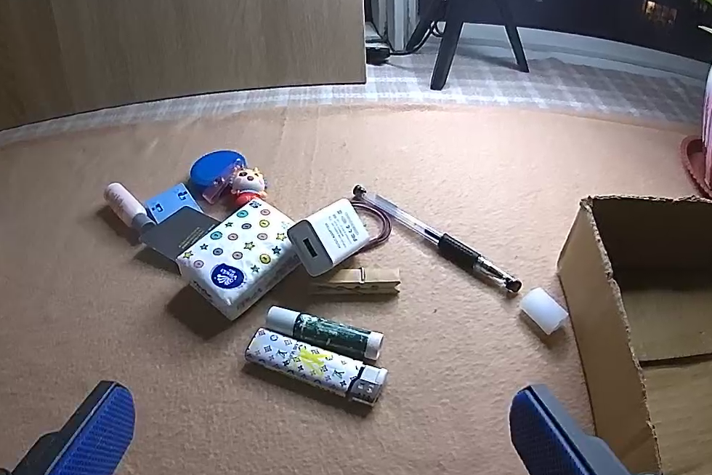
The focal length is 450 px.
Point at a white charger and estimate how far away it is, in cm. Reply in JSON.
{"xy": [328, 236], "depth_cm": 27.7}
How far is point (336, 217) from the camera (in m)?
0.285
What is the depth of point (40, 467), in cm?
6.9
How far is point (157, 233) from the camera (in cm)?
33.2
